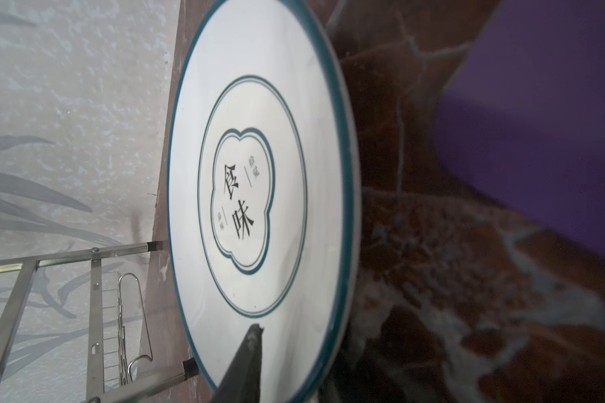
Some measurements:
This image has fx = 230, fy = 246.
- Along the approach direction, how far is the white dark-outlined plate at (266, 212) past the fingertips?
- roughly 4.0 centimeters
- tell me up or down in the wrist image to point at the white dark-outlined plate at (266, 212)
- up
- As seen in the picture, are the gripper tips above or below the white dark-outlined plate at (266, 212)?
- below
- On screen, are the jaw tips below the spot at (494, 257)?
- yes
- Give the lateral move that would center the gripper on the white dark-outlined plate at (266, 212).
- 0.9 centimeters left
